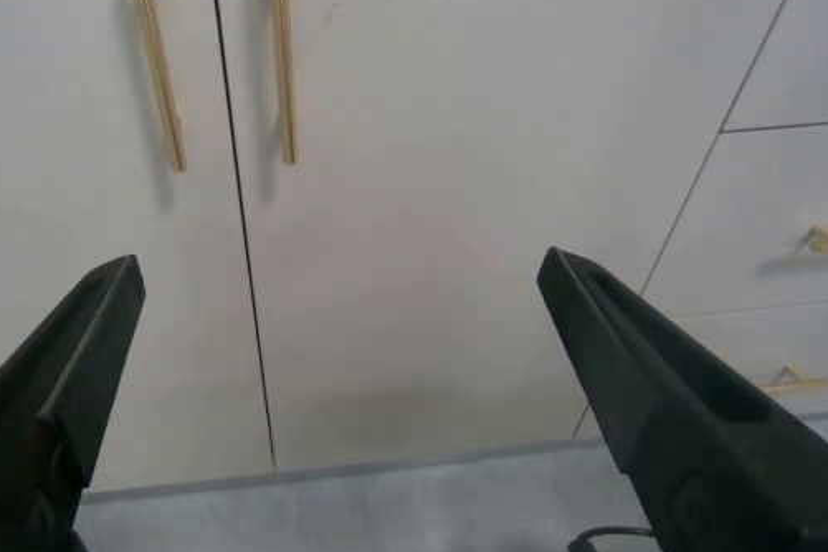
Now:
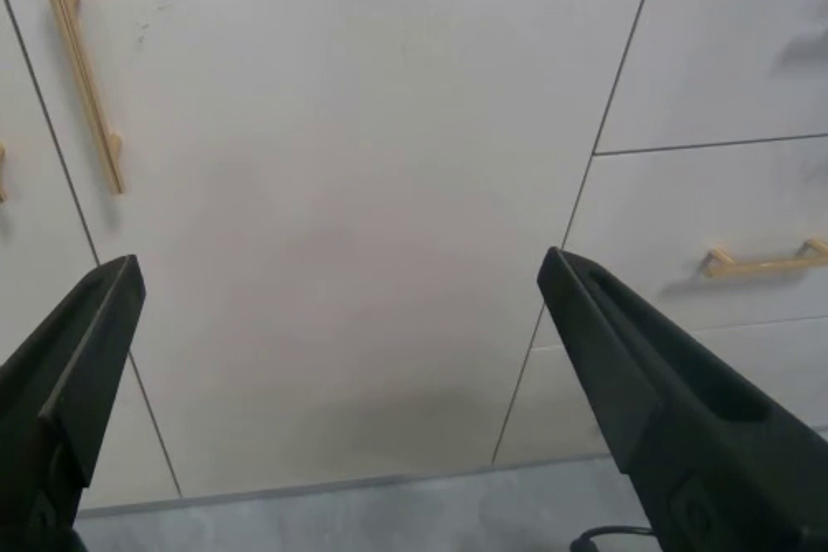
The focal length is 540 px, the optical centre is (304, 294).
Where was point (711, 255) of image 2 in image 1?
[814, 231]
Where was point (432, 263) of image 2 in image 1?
[555, 239]
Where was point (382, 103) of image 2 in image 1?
[542, 79]
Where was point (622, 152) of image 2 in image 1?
[750, 130]
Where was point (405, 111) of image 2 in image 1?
[561, 87]
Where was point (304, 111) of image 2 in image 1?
[471, 87]
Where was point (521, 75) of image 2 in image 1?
[671, 52]
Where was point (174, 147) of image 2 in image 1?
[345, 122]
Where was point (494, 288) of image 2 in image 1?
[607, 264]
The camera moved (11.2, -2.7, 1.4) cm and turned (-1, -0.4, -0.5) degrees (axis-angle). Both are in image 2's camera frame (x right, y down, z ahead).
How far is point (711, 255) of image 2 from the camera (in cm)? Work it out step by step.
Same point in image 1: (814, 231)
Lens distortion: too large to triangulate
Estimated depth: about 47.5 cm
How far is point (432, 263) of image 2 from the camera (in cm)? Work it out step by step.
Same point in image 1: (555, 239)
Lens distortion: small
Without the rotation = (555, 239) rotated by (1, 0.4, 0.5) degrees = (561, 231)
Disparity in x = 561 - 432 = 129 px
Pixels from centre = 561 - 304 = 257 px
Depth = (focal length * move right - pixels from centre * move ahead) / disparity = (540 * 11.2 - 257 * 1.4) / 129 = (6048 - 359.8) / 129 = 5688.2 / 129 = 44.1 cm
